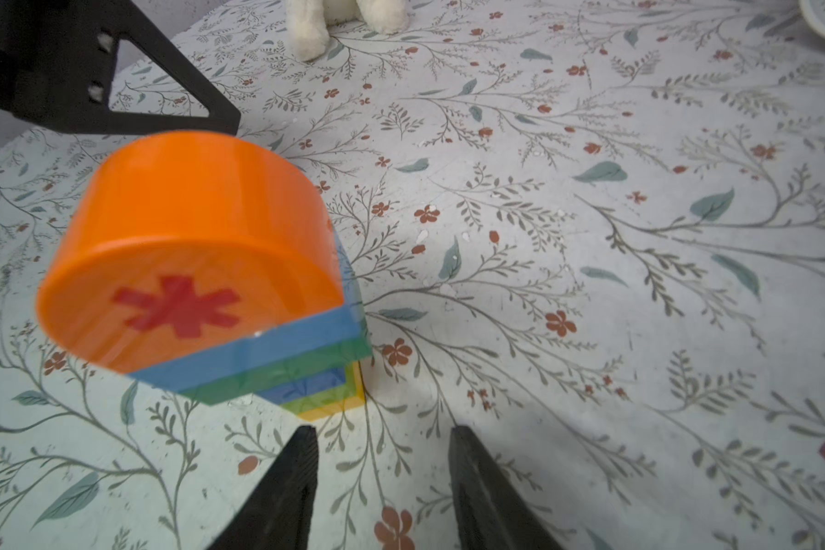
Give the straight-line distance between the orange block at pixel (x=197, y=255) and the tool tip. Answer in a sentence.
From the fingertips, the distance to the orange block at pixel (x=197, y=255) comes to 7.4 cm.
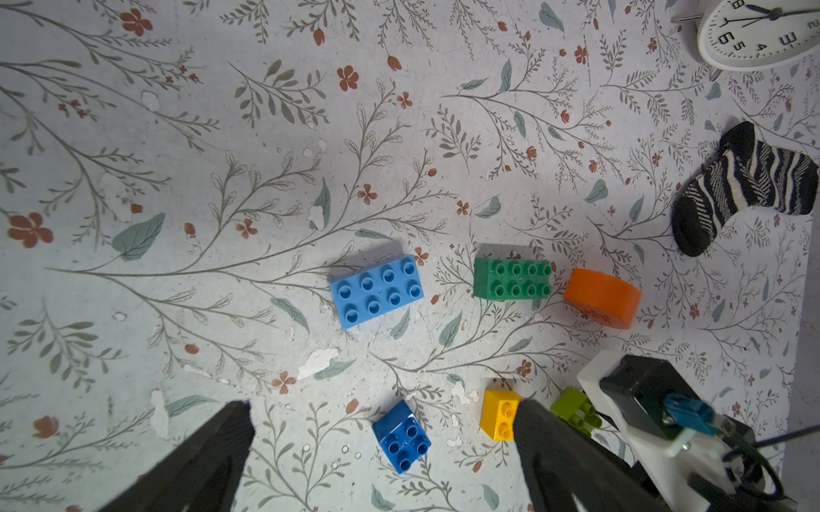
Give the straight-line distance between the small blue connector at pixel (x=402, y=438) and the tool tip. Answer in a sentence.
From the fingertips, the distance to the small blue connector at pixel (x=402, y=438) comes to 14.3 cm.
